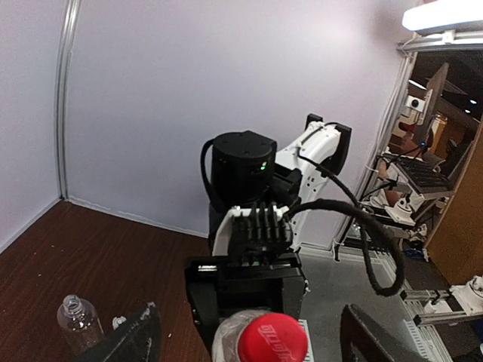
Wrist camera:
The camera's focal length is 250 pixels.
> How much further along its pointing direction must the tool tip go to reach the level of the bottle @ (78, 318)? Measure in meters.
Estimated 0.111 m.
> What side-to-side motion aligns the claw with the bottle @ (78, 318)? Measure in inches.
9.8 in left, roughly.
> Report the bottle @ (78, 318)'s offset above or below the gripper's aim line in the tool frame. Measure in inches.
Move the gripper 7.9 in down.
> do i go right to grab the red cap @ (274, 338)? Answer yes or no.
yes
